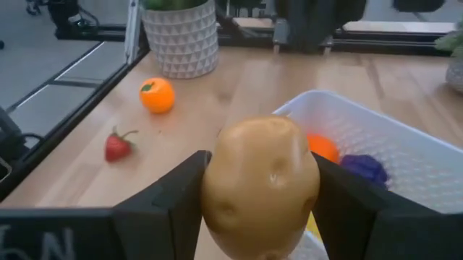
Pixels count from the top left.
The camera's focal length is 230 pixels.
- Estimate the offset from the camera to the tan potato-shaped toy in millimetres, expressed along x right, y down, z forward.
= (9, 21, 75)
